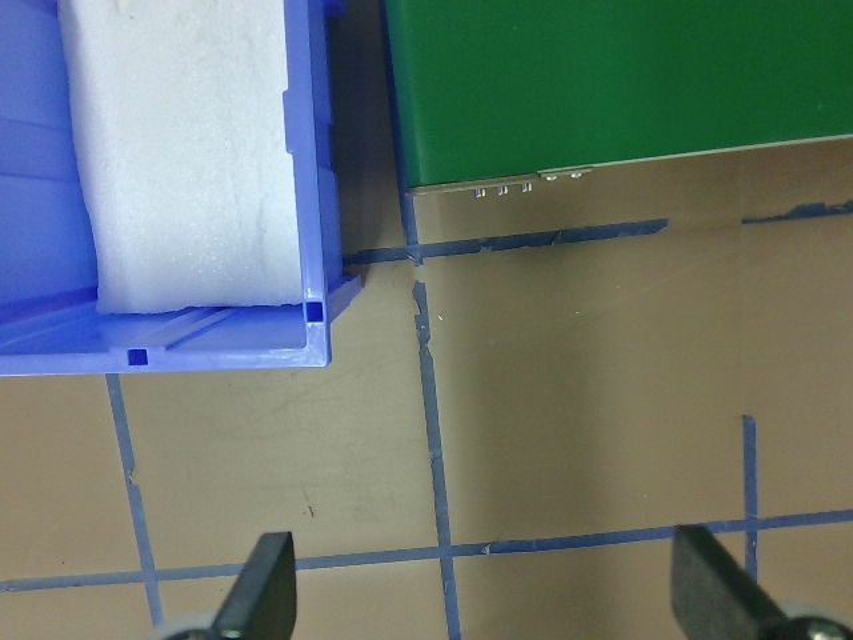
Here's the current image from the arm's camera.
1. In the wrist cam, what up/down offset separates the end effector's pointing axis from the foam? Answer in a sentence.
In the gripper's frame, the foam sits relative to its pointing line, up or down, at 7.2 inches up.
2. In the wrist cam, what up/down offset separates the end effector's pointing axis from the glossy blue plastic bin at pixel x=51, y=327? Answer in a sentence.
In the gripper's frame, the glossy blue plastic bin sits relative to its pointing line, up or down, at 1.2 inches up.
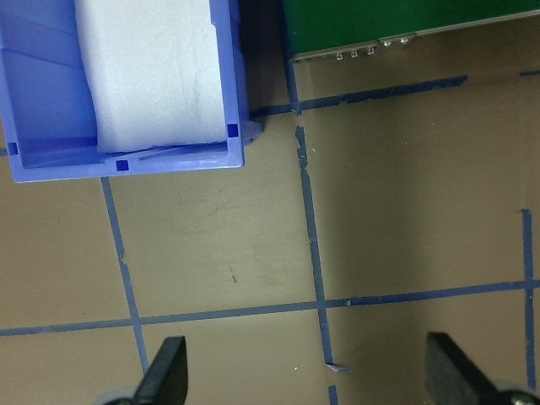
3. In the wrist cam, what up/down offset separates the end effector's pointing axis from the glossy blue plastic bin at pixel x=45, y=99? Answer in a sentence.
In the gripper's frame, the glossy blue plastic bin sits relative to its pointing line, up or down, at 5.1 inches up.
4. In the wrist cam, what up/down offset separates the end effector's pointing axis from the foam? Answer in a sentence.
In the gripper's frame, the foam sits relative to its pointing line, up or down, at 7.0 inches up.
